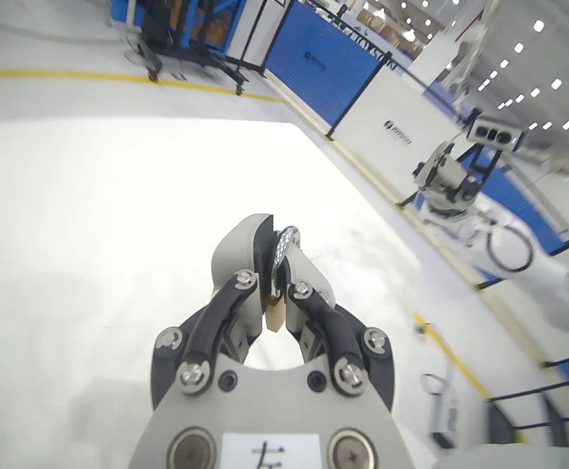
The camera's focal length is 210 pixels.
Is point (362, 226) less than 0.8 metres out from the lens? Return a boolean. -> True
which is nearer, point (71, 179) or point (319, 249) -> point (71, 179)
Point (319, 249) and point (71, 179): distance? Use metres. -> 0.36
